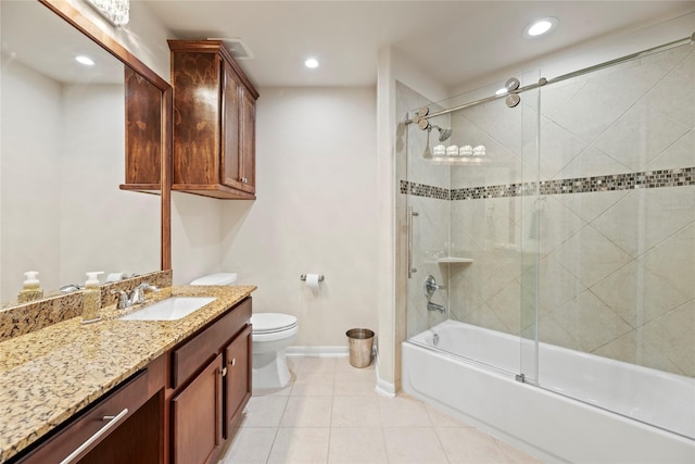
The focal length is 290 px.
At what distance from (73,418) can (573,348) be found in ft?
8.43

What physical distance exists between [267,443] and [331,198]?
191 cm

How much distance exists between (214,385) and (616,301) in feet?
7.94

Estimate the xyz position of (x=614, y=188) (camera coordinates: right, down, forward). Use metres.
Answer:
(1.71, -0.28, 1.84)

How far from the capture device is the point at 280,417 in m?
1.84

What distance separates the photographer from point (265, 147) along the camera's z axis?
2.72 metres

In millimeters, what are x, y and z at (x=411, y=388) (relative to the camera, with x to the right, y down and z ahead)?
(464, 1143, 2088)

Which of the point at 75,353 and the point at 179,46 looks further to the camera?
the point at 179,46

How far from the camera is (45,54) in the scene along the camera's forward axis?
44.8 inches

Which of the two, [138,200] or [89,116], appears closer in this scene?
[89,116]

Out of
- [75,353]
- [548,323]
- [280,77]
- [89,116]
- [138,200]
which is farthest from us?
[280,77]

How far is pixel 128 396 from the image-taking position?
2.65 feet

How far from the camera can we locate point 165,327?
110 centimetres

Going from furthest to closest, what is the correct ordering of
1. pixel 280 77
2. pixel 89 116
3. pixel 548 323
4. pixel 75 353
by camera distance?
pixel 280 77 > pixel 548 323 > pixel 89 116 > pixel 75 353

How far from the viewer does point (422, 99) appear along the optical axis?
2385mm

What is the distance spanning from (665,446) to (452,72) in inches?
103

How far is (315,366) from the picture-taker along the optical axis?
2.55m

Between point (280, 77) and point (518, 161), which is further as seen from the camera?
point (280, 77)

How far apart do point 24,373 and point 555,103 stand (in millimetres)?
2968

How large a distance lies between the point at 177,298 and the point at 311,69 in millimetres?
2016

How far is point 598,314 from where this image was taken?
1.89 meters

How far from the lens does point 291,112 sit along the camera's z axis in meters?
2.72

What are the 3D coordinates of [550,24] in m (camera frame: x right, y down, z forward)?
(1.31, -1.34, 1.84)
